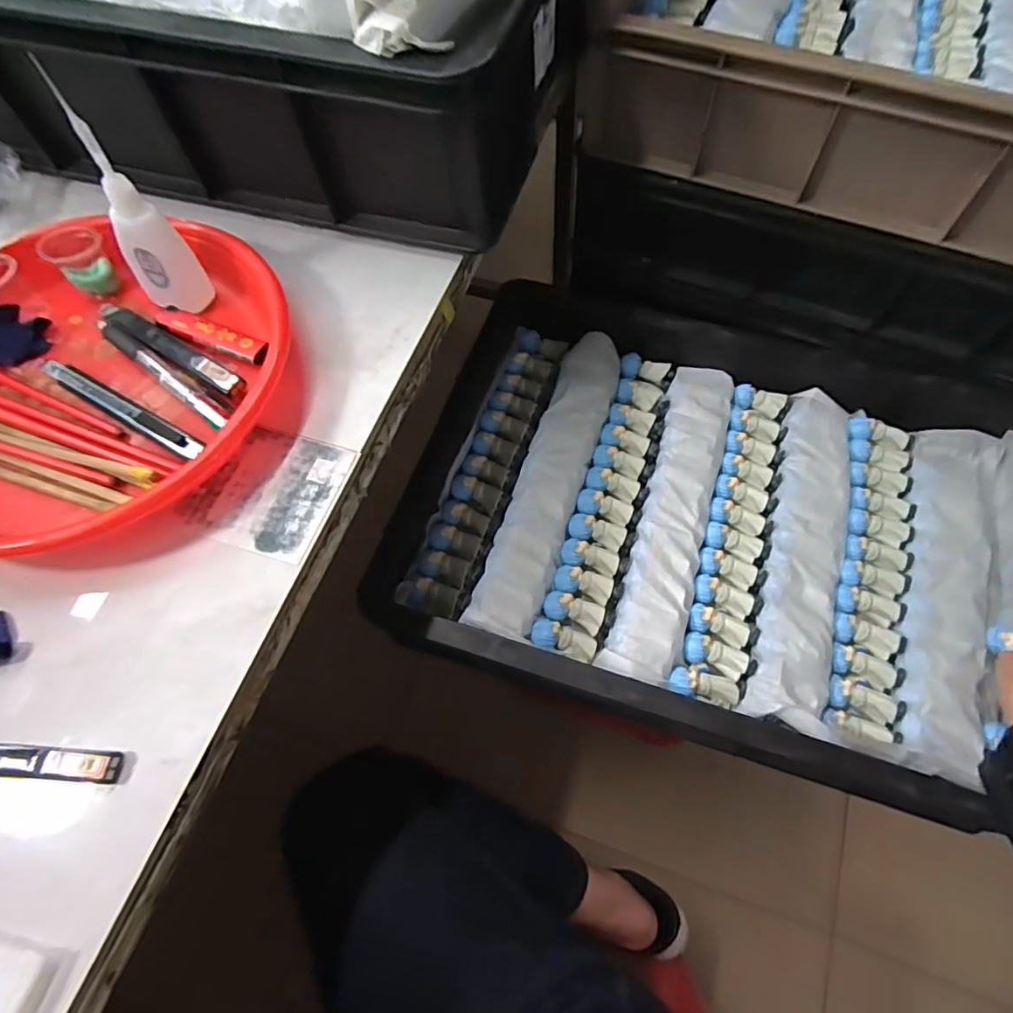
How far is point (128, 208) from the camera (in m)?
0.322
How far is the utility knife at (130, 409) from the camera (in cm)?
34.7
